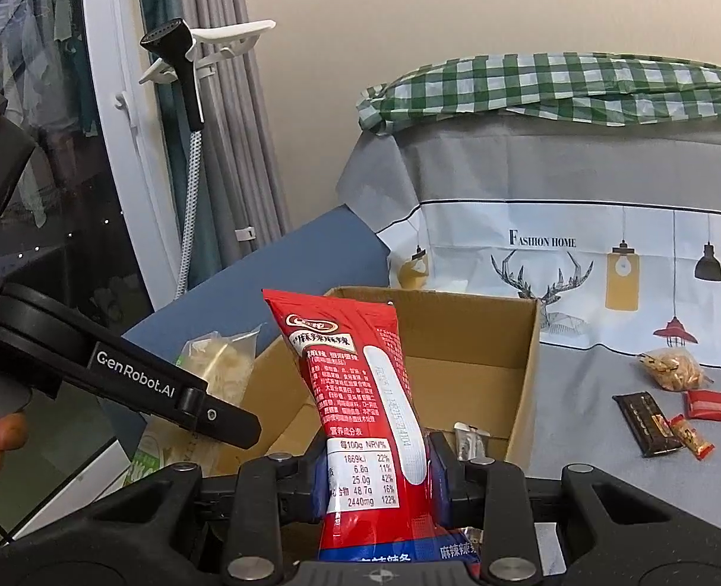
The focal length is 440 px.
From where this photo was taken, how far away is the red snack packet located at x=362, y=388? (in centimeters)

~14.2 cm

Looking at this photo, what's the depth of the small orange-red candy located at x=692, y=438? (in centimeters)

~38.4 cm

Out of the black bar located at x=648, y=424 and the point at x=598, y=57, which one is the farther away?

the point at x=598, y=57

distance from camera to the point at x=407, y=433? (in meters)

~0.132 m

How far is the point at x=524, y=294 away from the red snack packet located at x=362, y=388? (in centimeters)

~69.8 cm

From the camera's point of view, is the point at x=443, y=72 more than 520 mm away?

yes

